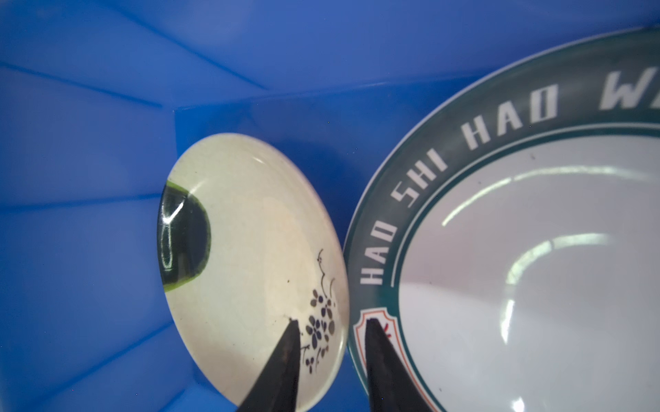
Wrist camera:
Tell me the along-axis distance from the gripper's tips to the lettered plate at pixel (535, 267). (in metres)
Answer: 0.010 metres
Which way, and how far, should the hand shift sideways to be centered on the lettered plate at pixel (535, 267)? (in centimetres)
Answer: right: 8.4 centimetres
